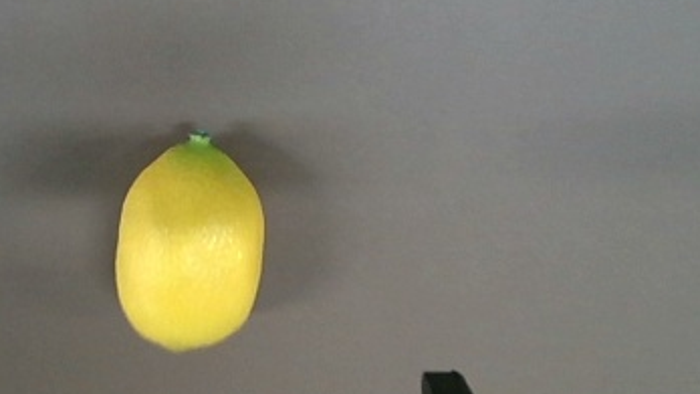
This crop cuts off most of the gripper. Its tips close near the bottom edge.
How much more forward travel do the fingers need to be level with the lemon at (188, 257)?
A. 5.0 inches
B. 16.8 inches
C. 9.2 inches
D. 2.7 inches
A.
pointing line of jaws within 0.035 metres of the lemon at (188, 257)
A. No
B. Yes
B.
